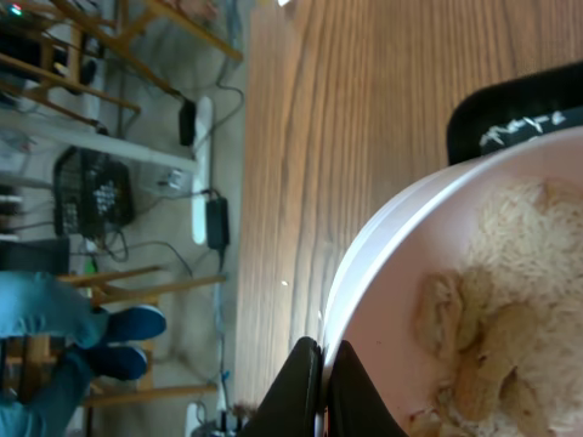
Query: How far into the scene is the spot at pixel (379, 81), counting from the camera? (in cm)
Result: 31 centimeters
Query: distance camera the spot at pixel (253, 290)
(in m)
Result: 0.38 meters
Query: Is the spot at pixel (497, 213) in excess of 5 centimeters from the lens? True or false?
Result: true
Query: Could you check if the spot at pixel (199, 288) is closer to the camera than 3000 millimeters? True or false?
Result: true
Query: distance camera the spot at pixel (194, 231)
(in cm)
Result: 171 centimeters
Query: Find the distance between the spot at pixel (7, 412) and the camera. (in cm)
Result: 108 centimeters
